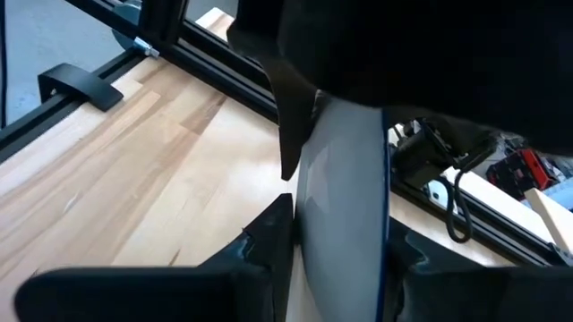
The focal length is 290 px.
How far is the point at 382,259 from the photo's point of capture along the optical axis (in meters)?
0.07

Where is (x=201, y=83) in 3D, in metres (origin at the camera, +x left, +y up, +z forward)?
(0.099, 0.092, 0.345)

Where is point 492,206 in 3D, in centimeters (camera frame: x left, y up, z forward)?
(-38.5, -8.4, 53.3)

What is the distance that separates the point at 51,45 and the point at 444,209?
1.634ft

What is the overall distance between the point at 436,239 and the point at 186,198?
0.33m

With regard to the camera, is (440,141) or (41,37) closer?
(41,37)

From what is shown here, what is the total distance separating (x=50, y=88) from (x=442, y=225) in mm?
484

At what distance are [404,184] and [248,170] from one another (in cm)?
22.1

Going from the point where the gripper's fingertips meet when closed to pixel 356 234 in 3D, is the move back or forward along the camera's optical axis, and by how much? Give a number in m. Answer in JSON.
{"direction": "back", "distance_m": 0.033}

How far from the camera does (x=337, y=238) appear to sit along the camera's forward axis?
8.3 centimetres

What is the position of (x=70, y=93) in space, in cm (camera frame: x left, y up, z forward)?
(18.7, 5.9, 25.0)

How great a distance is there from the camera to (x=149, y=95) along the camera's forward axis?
0.29 meters

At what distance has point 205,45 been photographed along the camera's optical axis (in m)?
0.36

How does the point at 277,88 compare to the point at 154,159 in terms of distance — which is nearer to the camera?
the point at 277,88

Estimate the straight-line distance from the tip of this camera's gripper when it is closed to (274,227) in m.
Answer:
0.03

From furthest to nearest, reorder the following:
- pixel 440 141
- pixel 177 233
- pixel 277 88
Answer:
1. pixel 440 141
2. pixel 177 233
3. pixel 277 88

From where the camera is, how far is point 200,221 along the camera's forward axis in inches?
9.48

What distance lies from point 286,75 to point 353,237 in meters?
0.06

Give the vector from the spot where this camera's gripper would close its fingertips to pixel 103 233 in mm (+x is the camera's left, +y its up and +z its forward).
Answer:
(137, -32, 91)

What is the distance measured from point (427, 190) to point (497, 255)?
161mm

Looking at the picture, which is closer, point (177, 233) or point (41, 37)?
point (177, 233)

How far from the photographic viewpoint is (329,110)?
0.10 m

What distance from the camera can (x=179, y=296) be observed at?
0.04 meters

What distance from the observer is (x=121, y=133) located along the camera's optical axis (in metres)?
0.25

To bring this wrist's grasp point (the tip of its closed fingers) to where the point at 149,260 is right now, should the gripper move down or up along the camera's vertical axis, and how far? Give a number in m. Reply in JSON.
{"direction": "down", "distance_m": 0.052}

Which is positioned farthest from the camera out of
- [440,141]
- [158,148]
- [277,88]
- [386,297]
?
[440,141]

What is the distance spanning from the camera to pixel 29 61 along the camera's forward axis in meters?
0.25
